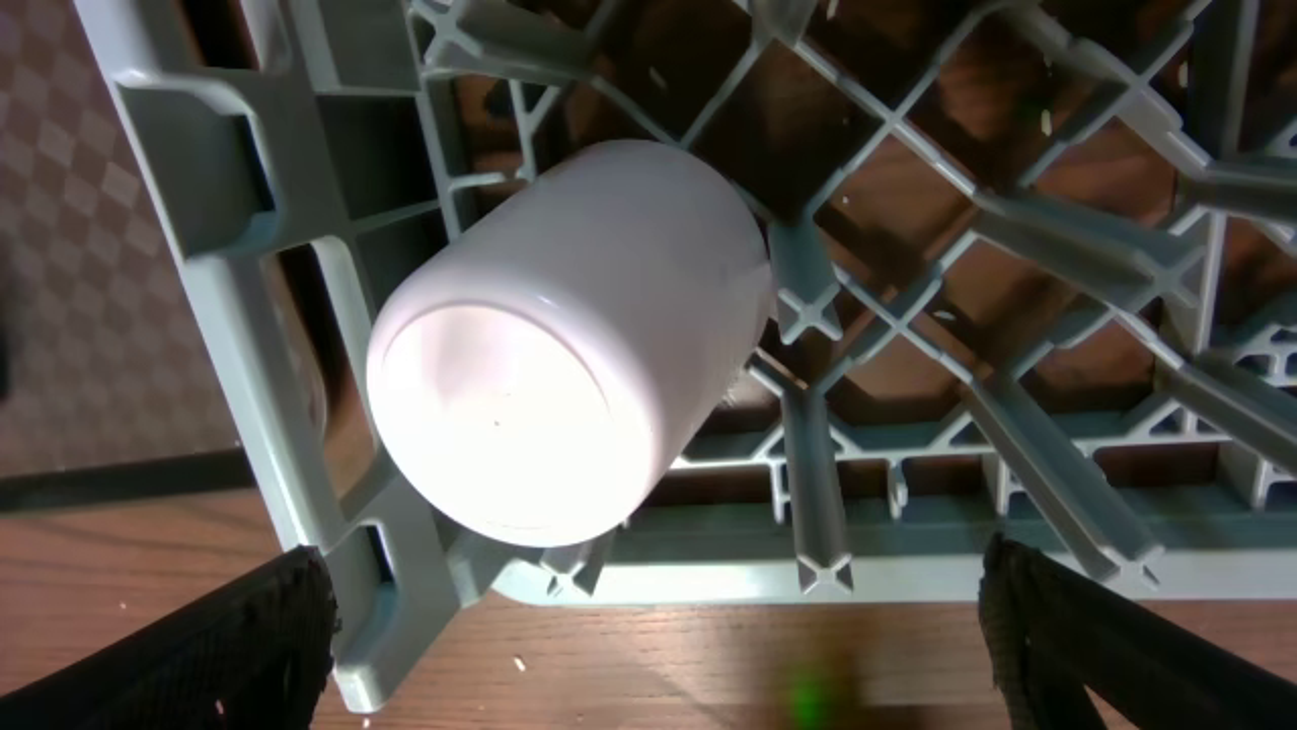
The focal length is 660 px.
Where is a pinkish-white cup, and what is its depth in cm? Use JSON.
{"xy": [568, 333], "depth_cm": 10.1}
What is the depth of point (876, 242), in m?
0.193
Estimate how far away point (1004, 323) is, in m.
0.195
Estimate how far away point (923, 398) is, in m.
0.207
